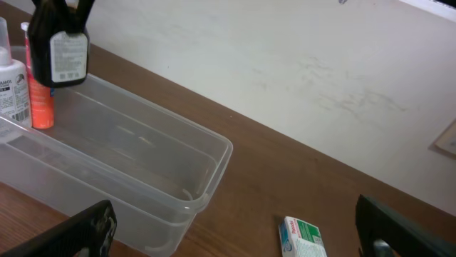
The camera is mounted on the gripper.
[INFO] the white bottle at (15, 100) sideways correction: left by 25.3 cm
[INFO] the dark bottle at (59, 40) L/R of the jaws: left
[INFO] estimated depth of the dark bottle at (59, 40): 21.8 cm
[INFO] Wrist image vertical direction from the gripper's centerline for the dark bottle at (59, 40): up
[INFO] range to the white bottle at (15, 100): 27.4 cm
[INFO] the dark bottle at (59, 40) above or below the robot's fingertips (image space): above
